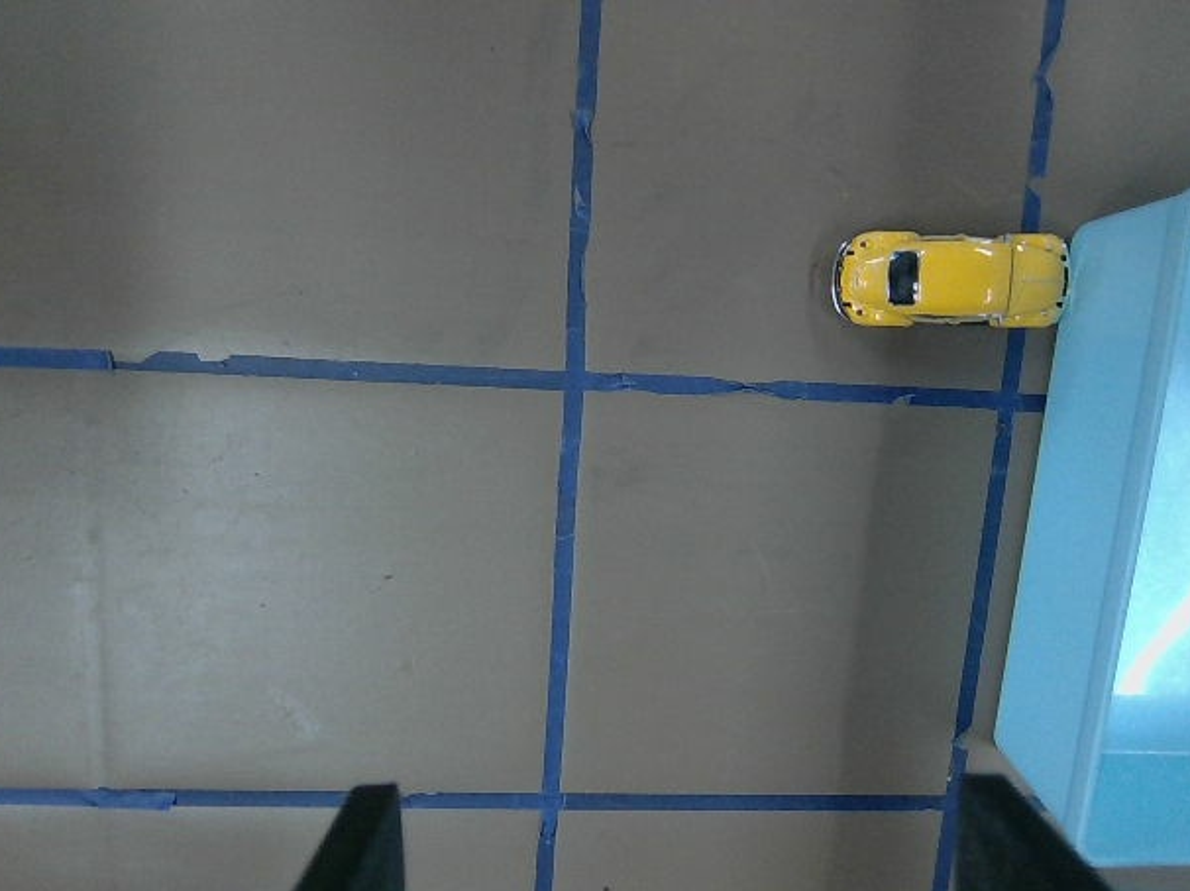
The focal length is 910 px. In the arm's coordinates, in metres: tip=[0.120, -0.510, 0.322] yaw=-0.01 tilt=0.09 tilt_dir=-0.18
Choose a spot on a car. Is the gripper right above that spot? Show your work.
Car: at (896, 279)
Going straight down, the gripper lands at: (575, 501)
Error right in the image ~ 0.160 m
Error up in the image ~ 0.112 m
Image right, in the arm's axes = (cos(yaw), sin(yaw)) = (cos(-0.01), sin(-0.01)) = (1.000, -0.010)
Image up, in the arm's axes = (-sin(yaw), cos(yaw)) = (0.010, 1.000)
Move = error right * image right + error up * image up = 0.160 * (1.000, -0.010) + 0.112 * (0.010, 1.000) = (0.161, 0.110) m
New position = tip + move = (0.120, -0.510) + (0.161, 0.110) = (0.281, -0.400) m
Length of the move = sqrt(0.161**2 + 0.110**2) = 0.195 m
Lined up (within 0.02 m)? 0.195 >= 0.02, so no
